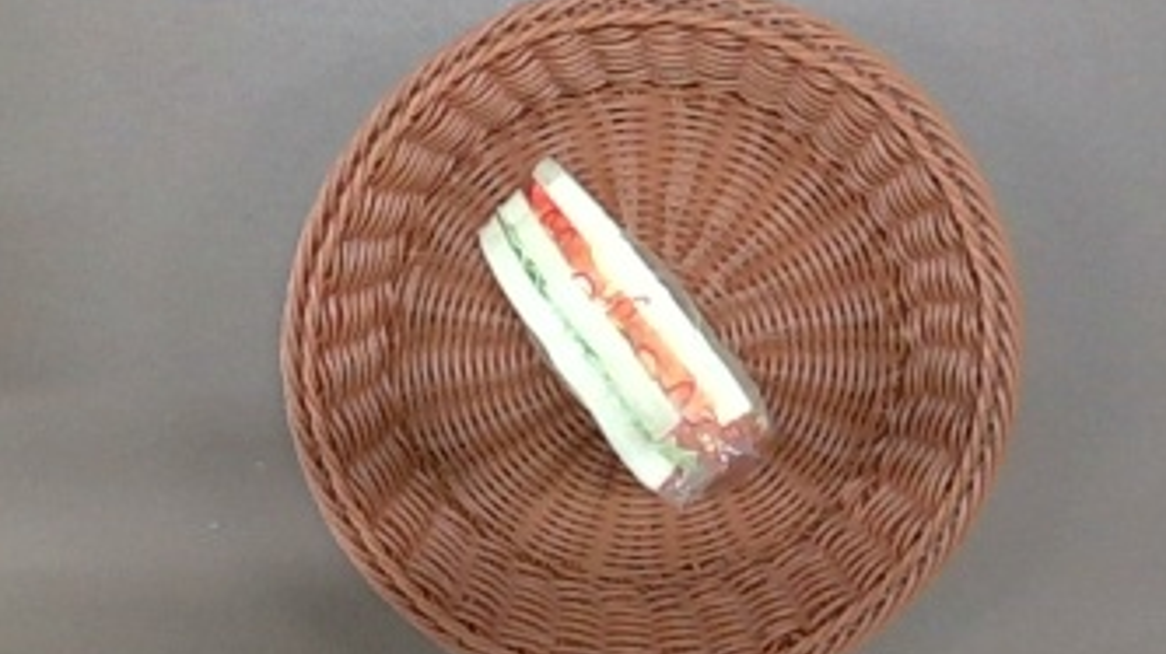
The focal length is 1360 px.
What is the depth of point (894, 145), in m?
0.533
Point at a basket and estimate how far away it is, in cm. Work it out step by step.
Pixel: (754, 145)
Edges: (285, 344), (1017, 344)
Apparent size = 1017 - 285 = 732 px
Physical size: about 29.0 cm
Depth = focal length * physical size / apparent size = 1360 * 29.0 / 732 = 53.9 cm
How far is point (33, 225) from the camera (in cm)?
59.1
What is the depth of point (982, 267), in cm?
52.8
